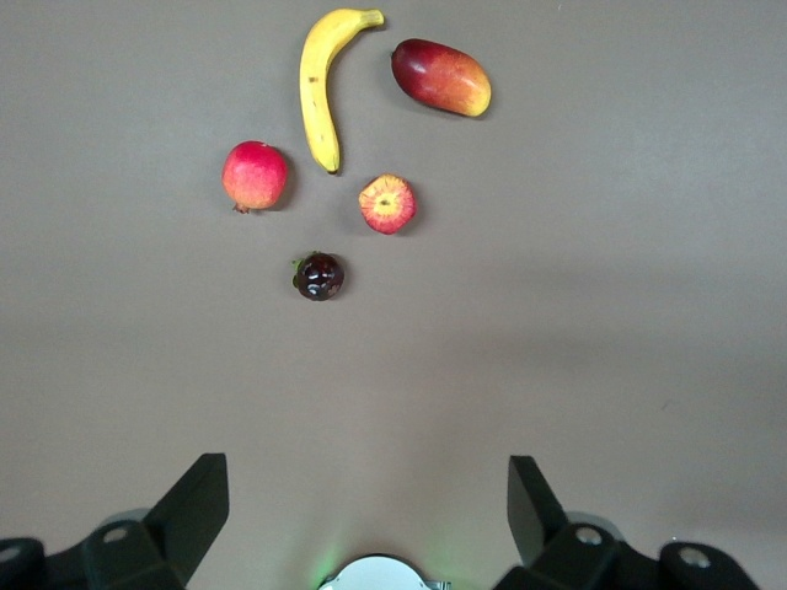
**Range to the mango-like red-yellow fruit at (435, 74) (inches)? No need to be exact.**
21 inches

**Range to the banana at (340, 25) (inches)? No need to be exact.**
21 inches

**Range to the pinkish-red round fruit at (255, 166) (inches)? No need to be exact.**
21 inches

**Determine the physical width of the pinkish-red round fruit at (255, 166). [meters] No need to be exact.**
0.08 meters

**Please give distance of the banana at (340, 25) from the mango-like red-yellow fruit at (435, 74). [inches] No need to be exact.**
5 inches

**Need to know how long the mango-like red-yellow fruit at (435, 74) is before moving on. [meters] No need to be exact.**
0.12 meters

